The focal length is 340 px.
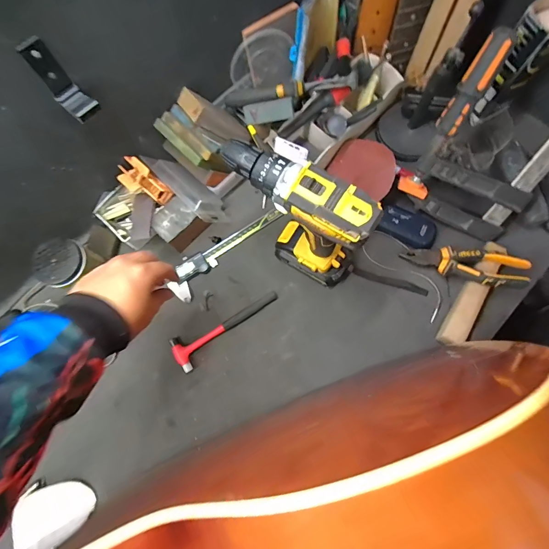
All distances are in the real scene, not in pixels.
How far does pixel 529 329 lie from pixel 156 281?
0.706 metres

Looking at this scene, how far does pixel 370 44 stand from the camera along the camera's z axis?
23.12 inches

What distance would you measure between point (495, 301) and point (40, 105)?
648 millimetres

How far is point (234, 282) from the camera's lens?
1.788ft

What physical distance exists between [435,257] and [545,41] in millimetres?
302

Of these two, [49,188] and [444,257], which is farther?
[444,257]

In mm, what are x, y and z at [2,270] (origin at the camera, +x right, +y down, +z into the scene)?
(-393, -6, 486)

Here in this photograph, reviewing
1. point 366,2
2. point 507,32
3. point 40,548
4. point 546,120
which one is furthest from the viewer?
point 546,120

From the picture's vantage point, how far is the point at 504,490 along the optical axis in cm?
19.3

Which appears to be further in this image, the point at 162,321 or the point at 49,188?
the point at 162,321

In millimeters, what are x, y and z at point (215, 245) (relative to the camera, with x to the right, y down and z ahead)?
(-97, -48, 552)

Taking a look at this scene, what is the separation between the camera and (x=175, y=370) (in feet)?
1.684

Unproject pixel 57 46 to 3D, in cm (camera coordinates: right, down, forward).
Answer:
(-22.3, -23.5, 34.7)

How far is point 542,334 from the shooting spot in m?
0.649

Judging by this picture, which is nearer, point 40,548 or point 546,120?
point 40,548

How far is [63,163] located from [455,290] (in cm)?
58.8

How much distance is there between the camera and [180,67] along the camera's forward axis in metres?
0.485

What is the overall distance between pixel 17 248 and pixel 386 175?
0.548 meters

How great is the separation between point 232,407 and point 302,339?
14.6 centimetres

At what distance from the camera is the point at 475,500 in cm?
19.4

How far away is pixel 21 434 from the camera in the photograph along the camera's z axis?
223 millimetres

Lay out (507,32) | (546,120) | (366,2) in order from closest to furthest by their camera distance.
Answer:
(507,32) < (366,2) < (546,120)

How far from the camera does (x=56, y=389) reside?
0.250 meters
